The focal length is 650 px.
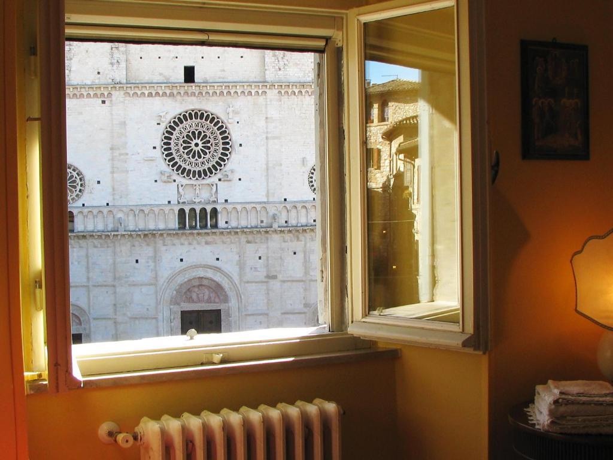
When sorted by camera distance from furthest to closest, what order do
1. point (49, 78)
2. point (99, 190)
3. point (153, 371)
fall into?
point (99, 190), point (153, 371), point (49, 78)

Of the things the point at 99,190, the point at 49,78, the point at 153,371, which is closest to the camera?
the point at 49,78

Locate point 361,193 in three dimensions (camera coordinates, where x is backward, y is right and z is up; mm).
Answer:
(-1915, 161, 106)

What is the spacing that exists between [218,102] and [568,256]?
48.4ft

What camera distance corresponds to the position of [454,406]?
183cm

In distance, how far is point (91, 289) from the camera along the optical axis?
15914 millimetres

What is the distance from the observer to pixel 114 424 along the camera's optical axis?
1.69 meters

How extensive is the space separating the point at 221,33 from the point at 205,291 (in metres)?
15.2

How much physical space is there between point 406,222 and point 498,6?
0.65 metres

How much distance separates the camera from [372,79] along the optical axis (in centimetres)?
192

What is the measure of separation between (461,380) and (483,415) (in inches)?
4.2

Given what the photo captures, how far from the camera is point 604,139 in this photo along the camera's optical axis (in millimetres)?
1903

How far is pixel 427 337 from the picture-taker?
68.6 inches

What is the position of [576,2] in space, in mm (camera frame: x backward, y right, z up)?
(-1881, 779, 657)

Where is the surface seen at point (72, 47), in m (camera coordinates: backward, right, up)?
(-14.84, -5.33, 4.15)

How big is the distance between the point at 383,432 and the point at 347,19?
126 centimetres

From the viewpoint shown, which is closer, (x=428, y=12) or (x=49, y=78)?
(x=49, y=78)

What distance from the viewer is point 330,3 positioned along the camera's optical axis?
6.34 ft

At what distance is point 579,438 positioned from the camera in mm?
1507

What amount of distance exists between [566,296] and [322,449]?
0.81 m

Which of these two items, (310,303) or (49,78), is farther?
(310,303)

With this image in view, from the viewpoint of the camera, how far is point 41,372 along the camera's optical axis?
5.39ft

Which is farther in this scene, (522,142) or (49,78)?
(522,142)
